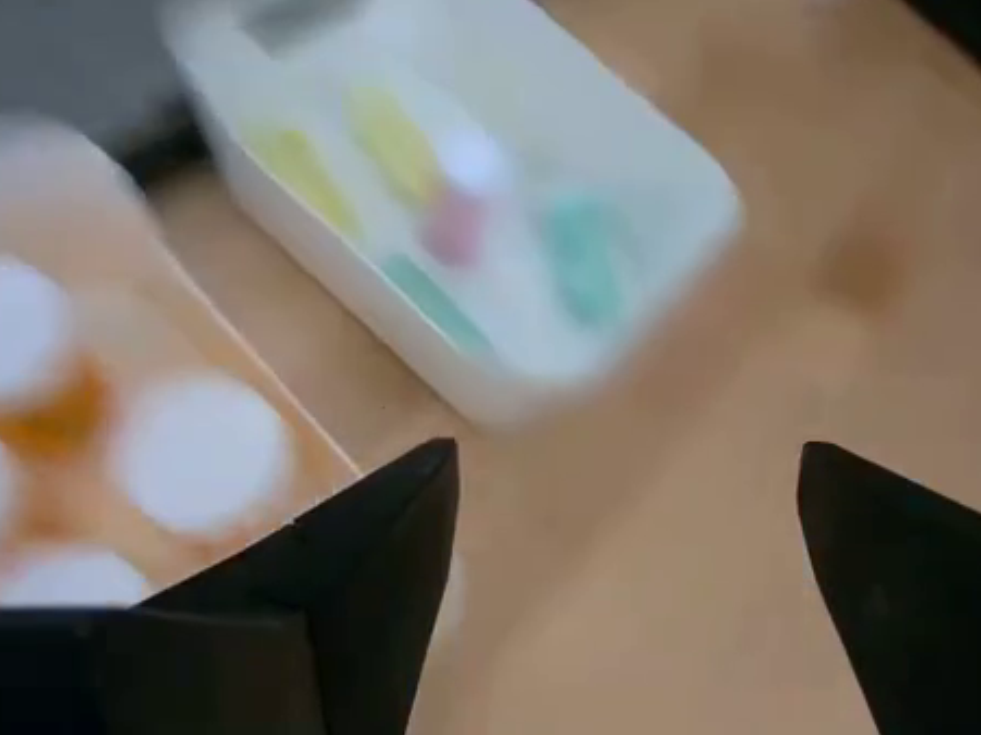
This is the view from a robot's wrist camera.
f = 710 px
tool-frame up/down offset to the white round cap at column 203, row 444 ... 3.0 cm down
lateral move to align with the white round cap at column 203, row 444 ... 10.7 cm left
